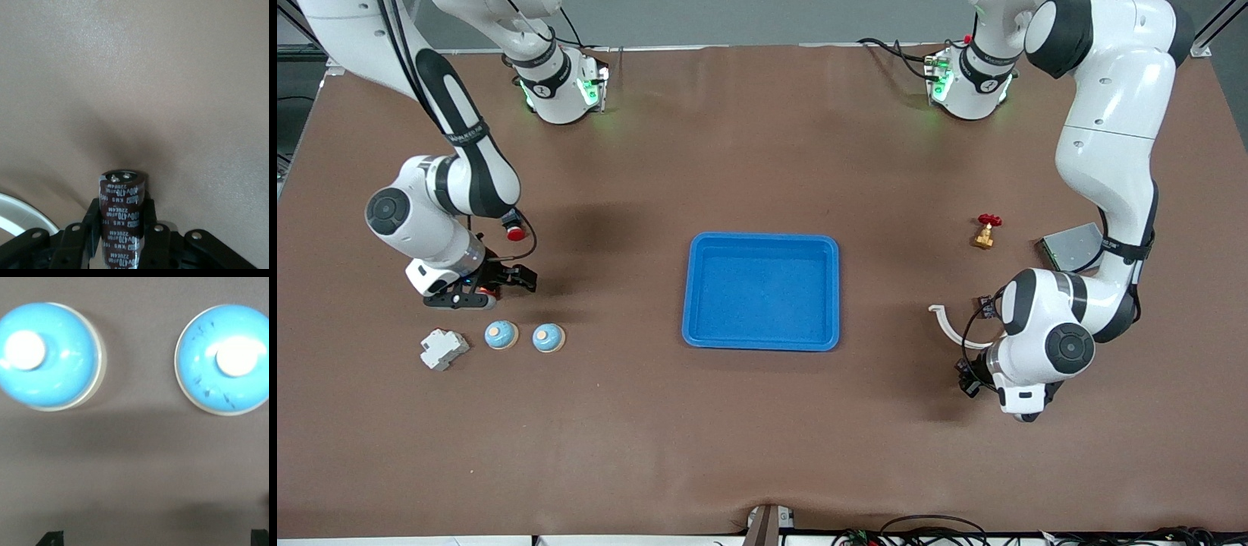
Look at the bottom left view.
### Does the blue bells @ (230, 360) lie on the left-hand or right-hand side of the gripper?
Right

